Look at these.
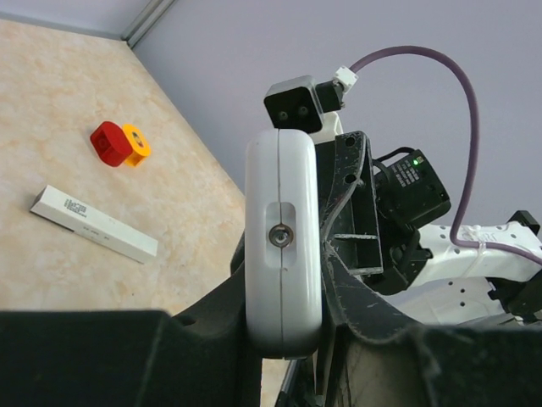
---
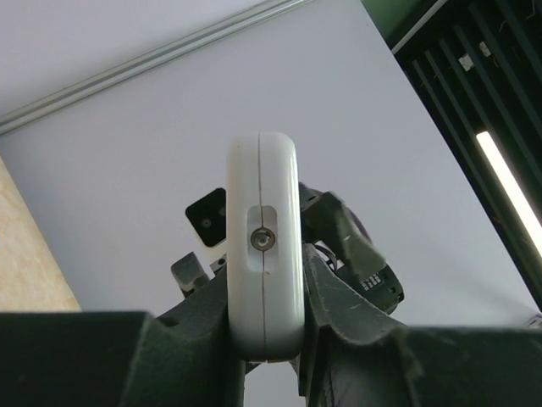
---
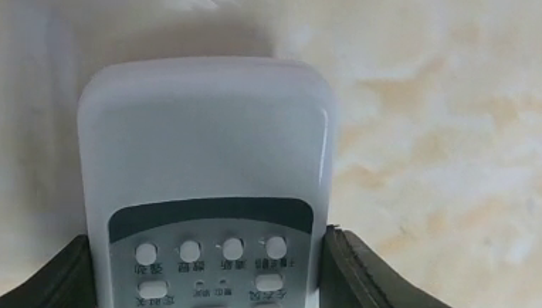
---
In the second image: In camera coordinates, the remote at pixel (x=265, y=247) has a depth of eight centimetres.
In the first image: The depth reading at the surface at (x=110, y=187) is fifty-four centimetres.
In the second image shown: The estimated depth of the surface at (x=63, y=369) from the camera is three centimetres.
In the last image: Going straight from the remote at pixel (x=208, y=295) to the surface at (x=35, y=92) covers six centimetres.
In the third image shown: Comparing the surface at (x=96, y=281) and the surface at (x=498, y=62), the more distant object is the surface at (x=498, y=62).
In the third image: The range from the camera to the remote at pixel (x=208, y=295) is fourteen centimetres.
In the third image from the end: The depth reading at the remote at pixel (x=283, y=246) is nine centimetres.
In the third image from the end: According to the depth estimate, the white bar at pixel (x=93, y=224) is forty-five centimetres from the camera.
